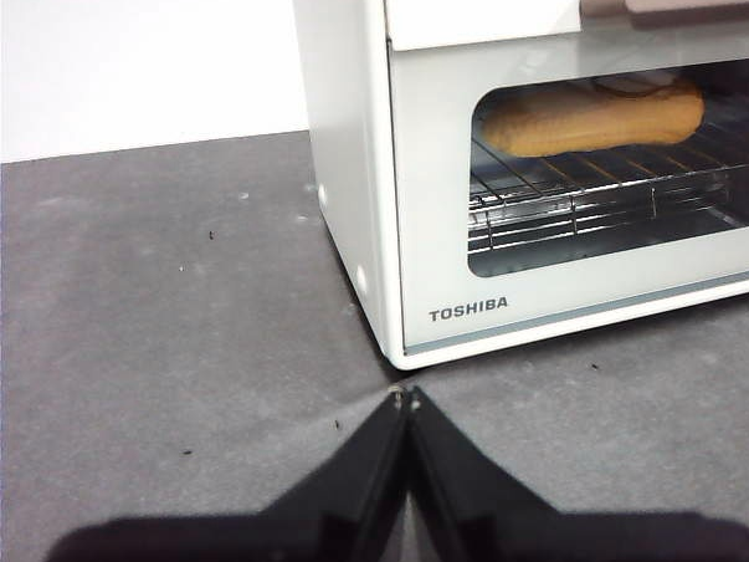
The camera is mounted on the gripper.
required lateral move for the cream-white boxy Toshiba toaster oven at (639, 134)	right
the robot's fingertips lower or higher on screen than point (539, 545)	higher
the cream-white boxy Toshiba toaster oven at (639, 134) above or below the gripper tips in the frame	above
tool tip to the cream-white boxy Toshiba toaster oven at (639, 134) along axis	9.6 inches
